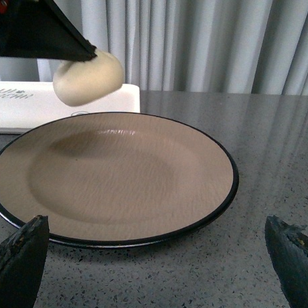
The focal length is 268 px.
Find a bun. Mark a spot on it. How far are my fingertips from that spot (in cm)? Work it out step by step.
Where the fingertips would meet: pixel (150, 224), depth ≈ 10.0 cm
Bun: pixel (90, 78), depth ≈ 22.7 cm
Forward = object depth − fingertip depth = 22.7 − 10.0 = 12.7 cm
Right of the fingertips ≈ -4.1 cm
Down from the fingertips ≈ -9.6 cm
Total distance = √(forward² + right² + down²) = √(12.7² + (-4.1)² + (-9.6)²) = 16.4 cm
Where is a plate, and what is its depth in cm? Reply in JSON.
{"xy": [116, 181], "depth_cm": 26.7}
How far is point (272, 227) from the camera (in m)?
0.094
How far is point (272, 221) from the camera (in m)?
0.095
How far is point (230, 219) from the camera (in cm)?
24.8
